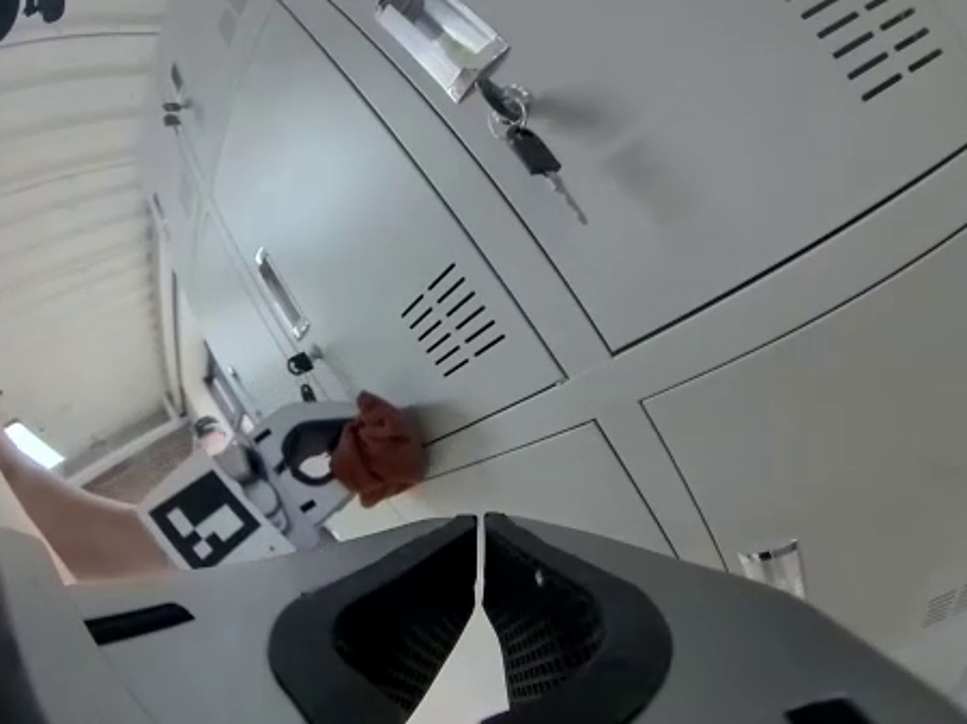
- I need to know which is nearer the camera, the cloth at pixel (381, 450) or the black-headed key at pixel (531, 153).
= black-headed key
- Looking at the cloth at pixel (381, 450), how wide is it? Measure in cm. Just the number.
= 7.2
